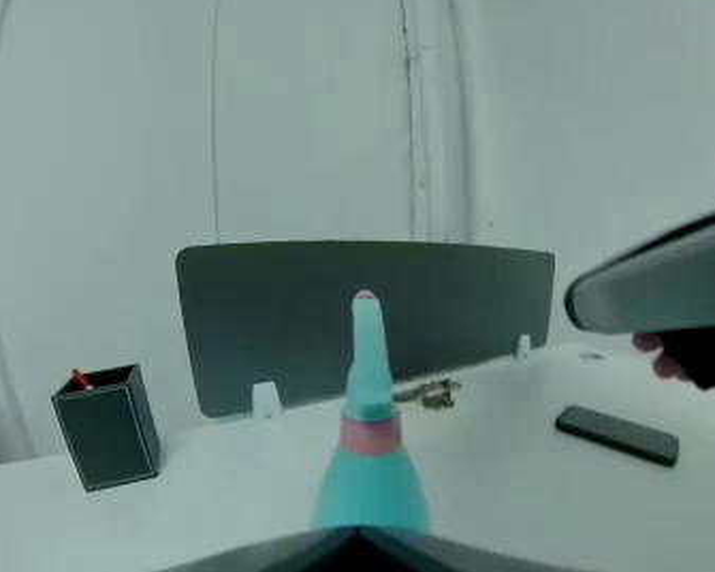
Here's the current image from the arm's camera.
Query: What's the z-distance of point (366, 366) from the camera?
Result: ~13 centimetres
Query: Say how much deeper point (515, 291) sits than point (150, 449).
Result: ~39 centimetres
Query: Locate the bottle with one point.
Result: (363, 442)
